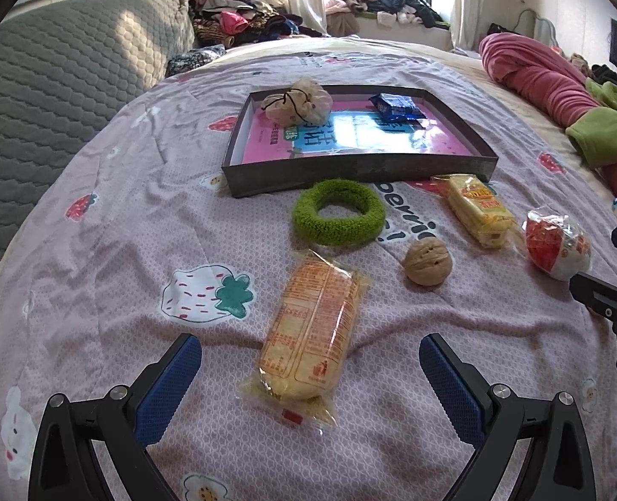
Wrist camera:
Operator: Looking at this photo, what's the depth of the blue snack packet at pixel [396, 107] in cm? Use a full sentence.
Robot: The z-distance from the camera to the blue snack packet at pixel [396, 107] is 31.8 cm.
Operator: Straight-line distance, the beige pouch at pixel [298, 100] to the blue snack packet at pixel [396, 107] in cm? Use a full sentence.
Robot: The distance of the beige pouch at pixel [298, 100] from the blue snack packet at pixel [396, 107] is about 13.7 cm.
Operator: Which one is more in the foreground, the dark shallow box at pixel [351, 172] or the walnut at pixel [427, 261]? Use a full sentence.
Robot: Of the dark shallow box at pixel [351, 172] and the walnut at pixel [427, 261], the shallower in depth is the walnut.
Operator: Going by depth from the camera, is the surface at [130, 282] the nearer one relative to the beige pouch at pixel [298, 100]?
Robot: yes
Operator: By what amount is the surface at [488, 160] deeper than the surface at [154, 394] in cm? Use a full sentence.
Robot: From the viewpoint, the surface at [488, 160] is farther than the surface at [154, 394] by approximately 16.2 cm.
